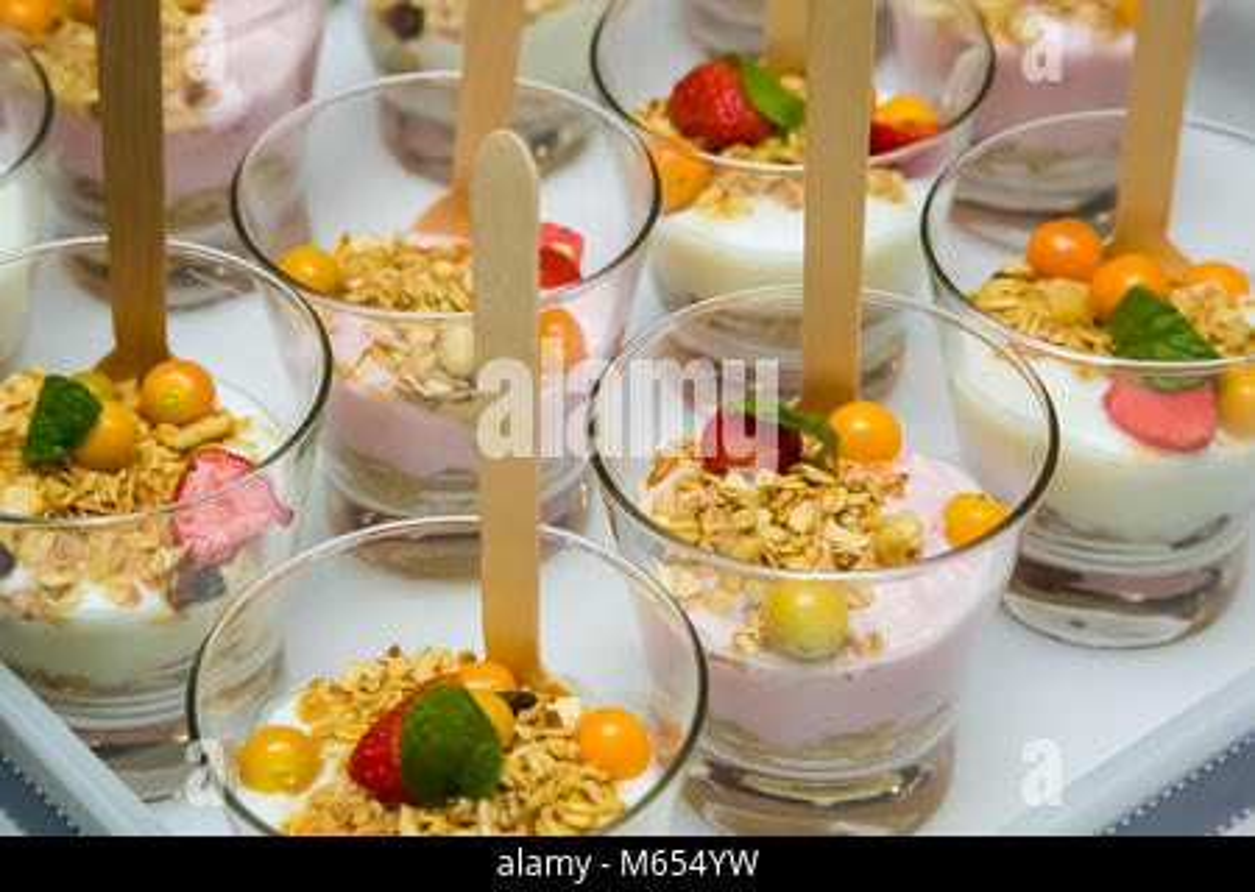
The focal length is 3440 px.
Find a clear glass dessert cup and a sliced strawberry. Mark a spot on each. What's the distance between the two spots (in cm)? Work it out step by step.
Clear glass dessert cup: at (918, 606), depth ~ 59.1 cm
Sliced strawberry: at (389, 751), depth ~ 56.4 cm
Gap across the image ~ 9.2 cm
Depth gap = 59.1 - 56.4 = 2.7 cm
Total distance = sqrt(gap across the image**2 + depth gap**2) = sqrt(9.2**2 + 2.7**2) = 9.6 cm
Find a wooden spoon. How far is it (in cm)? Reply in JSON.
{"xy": [511, 344], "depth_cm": 55.1}
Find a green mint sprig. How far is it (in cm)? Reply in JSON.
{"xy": [450, 748], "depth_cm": 55.3}
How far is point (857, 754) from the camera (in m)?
0.602
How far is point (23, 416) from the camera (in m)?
0.639
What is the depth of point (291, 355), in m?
0.651
